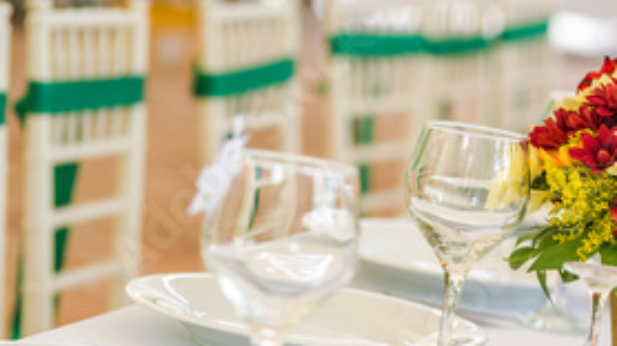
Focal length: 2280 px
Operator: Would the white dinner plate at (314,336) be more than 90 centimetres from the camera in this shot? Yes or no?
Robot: yes
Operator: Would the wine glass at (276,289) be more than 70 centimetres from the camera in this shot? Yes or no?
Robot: yes
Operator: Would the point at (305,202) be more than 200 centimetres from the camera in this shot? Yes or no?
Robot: no
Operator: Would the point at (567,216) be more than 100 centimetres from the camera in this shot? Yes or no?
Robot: yes
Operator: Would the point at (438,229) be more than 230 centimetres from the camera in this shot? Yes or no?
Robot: no
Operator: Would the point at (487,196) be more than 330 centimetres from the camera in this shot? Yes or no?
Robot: no
